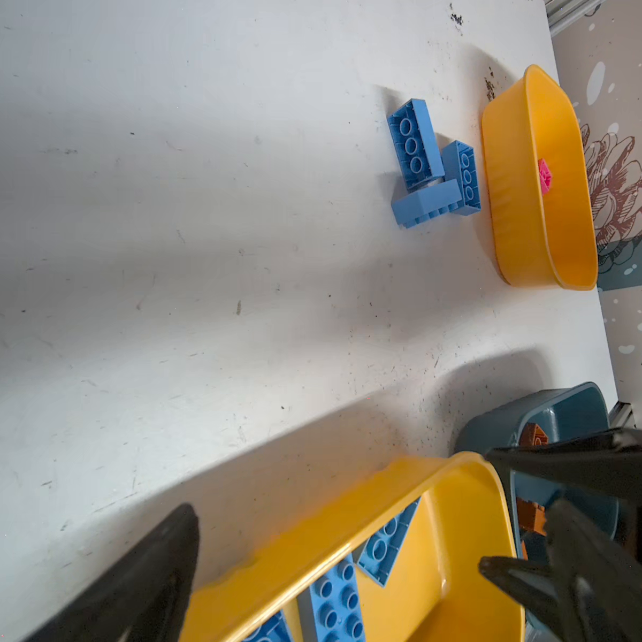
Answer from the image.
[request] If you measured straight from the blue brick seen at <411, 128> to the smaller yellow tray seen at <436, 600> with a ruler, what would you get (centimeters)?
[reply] That's roughly 37.3 centimeters.
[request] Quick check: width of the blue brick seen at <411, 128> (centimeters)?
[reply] It measures about 3.8 centimeters.
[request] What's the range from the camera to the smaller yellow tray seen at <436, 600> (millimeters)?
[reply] The camera is 298 millimeters from the smaller yellow tray seen at <436, 600>.
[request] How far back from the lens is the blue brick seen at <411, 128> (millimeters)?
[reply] I'd estimate 315 millimeters.
